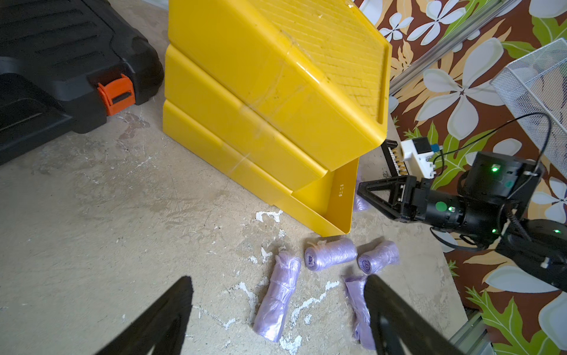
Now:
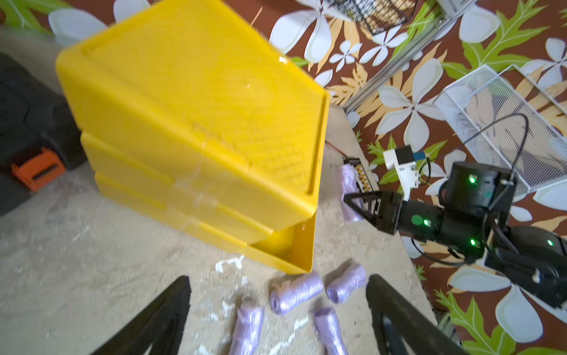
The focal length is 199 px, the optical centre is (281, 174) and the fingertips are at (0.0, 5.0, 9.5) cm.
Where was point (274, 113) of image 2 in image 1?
[343, 47]
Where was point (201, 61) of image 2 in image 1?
out of view
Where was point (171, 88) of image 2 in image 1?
out of view
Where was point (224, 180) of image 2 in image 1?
[298, 98]
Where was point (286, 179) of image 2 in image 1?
[357, 105]
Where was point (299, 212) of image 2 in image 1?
[367, 140]
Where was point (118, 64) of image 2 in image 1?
out of view
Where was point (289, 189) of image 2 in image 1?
[361, 113]
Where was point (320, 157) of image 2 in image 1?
[386, 96]
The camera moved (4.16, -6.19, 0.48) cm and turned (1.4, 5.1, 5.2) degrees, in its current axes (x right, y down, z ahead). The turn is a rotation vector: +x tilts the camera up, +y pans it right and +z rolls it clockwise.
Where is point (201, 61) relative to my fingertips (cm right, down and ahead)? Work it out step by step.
In image 1: out of view, so can't triangulate
Depth ≈ 18.0 cm
Right of the camera ≈ -7.2 cm
Down from the camera ≈ -9.6 cm
From the fingertips = (right, down, depth) − fingertips = (-7.2, -9.6, 18.0) − (0.0, 5.0, 9.5) = (-7.2, -14.6, 8.5) cm
Between the fingers? no
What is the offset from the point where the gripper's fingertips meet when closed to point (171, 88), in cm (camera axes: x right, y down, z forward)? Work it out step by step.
In image 1: out of view, so can't triangulate
Depth ≈ 15.1 cm
Right of the camera ≈ -8.4 cm
Down from the camera ≈ -6.1 cm
From the fingertips = (right, down, depth) − fingertips = (-8.4, -6.1, 15.1) − (0.0, 5.0, 9.5) = (-8.4, -11.1, 5.6) cm
Between the fingers? no
